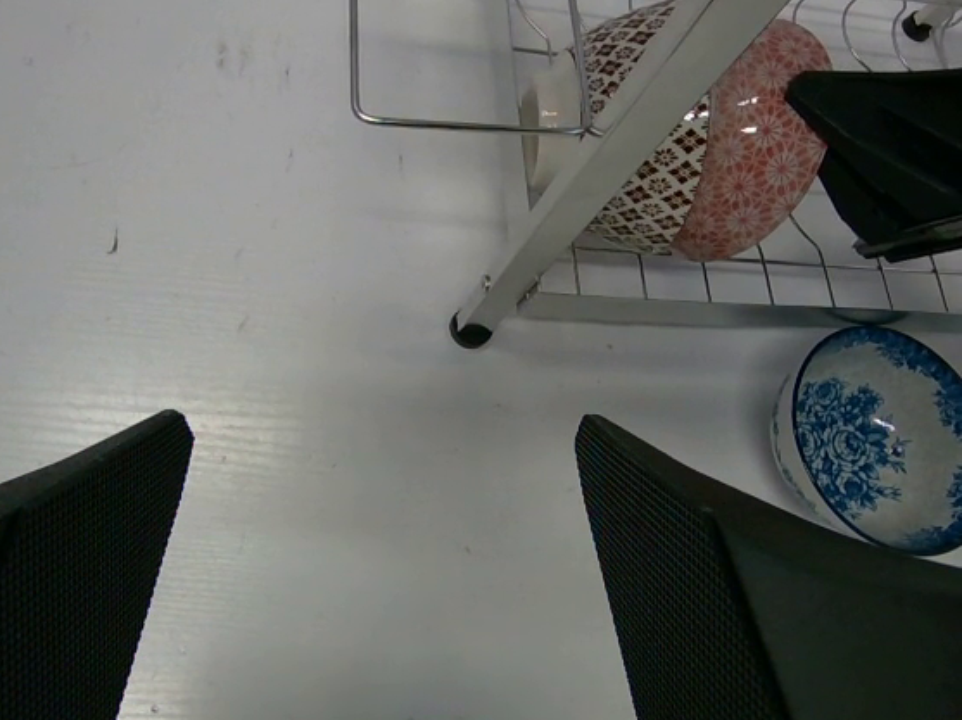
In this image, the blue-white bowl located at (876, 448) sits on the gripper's right.
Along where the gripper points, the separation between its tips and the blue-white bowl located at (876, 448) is 120 mm.
